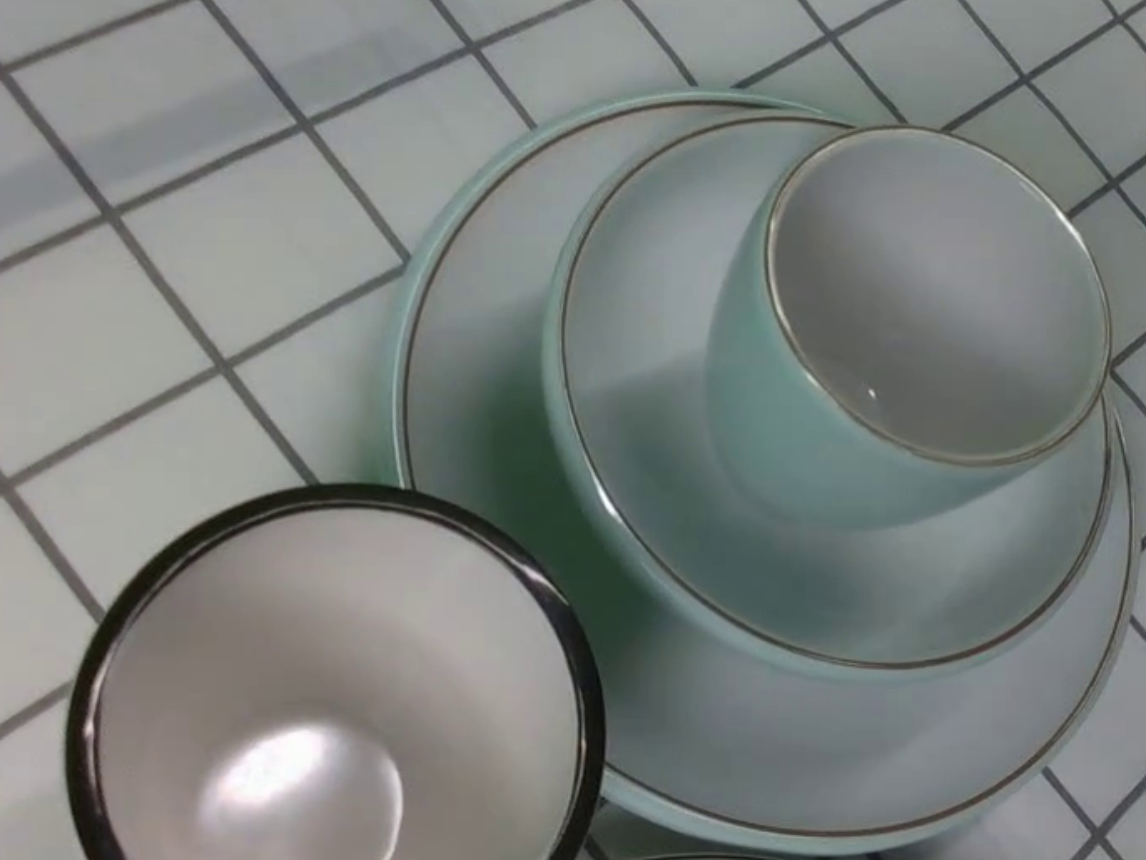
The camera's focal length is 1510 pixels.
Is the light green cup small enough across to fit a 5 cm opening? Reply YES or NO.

NO

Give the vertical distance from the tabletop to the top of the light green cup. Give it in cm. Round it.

9 cm

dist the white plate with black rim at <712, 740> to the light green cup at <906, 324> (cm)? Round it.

10 cm

